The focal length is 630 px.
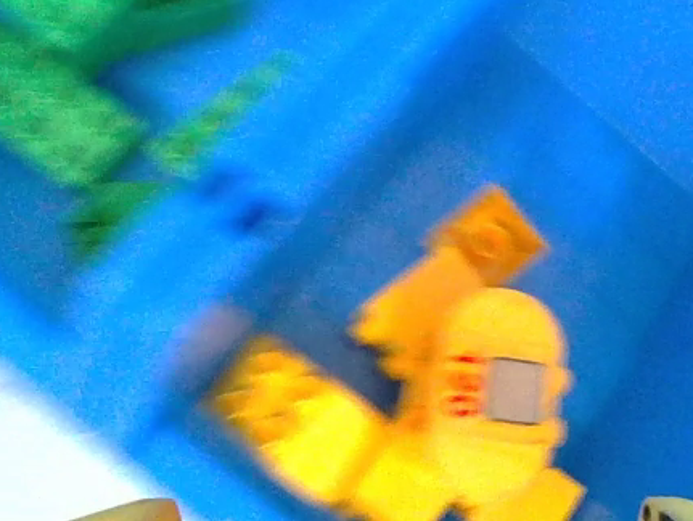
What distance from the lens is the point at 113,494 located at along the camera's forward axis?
22.4 centimetres

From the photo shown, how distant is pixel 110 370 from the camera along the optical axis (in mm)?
139

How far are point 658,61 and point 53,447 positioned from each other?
0.842 feet

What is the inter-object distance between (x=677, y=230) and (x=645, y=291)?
0.033m

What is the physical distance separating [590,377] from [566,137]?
10.3cm

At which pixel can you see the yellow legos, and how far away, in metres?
[439,389], 0.178 metres

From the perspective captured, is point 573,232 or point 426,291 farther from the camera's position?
point 573,232

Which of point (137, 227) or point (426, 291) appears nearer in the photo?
point (137, 227)

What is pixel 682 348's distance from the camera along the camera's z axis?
0.727ft

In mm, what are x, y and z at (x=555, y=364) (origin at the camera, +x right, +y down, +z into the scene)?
(63, 31, 184)

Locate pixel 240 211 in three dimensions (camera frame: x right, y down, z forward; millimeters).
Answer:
(-22, -10, 137)

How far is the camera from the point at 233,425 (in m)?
0.197

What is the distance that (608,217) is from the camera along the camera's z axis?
0.266 meters

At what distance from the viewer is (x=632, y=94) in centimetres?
24.4

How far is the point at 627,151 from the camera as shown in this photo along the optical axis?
0.267 metres

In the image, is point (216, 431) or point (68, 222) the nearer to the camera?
point (216, 431)

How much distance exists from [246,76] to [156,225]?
14.1 cm

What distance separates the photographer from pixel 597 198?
10.50 inches
